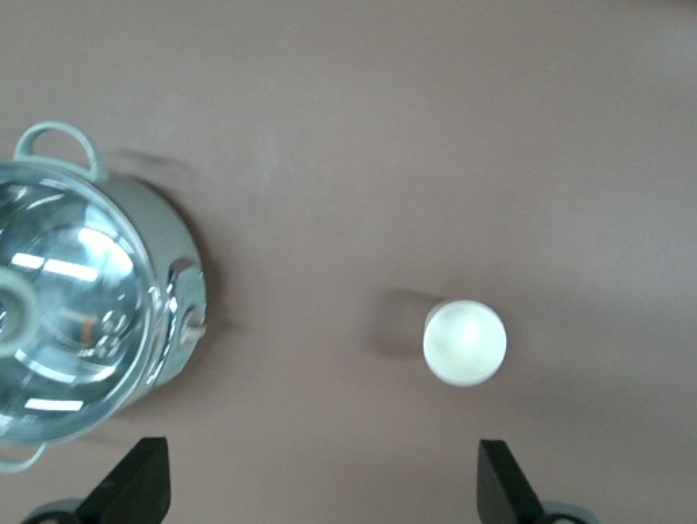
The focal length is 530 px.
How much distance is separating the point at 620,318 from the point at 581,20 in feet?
1.041

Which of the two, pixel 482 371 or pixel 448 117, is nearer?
pixel 482 371

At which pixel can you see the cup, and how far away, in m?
(463, 340), 0.486 m

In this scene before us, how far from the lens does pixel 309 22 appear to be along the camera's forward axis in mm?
549

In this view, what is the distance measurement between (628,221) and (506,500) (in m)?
0.521

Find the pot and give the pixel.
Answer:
(42, 297)

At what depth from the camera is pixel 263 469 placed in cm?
58.4

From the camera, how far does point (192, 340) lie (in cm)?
49.6

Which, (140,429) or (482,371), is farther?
(140,429)

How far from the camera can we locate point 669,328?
56.1cm

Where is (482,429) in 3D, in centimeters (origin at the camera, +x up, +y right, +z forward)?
(-18.6, 14.8, 57.4)

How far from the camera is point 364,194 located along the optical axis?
0.560 meters

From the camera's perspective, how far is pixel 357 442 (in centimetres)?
57.9

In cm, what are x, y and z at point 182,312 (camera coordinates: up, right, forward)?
(-4.5, -14.9, 47.2)

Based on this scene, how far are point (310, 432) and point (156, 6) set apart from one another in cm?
48.5

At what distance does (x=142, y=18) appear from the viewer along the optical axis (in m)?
0.554

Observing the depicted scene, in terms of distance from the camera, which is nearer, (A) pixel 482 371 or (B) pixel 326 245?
(A) pixel 482 371

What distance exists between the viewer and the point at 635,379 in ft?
1.856

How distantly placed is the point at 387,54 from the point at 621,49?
24.4 cm
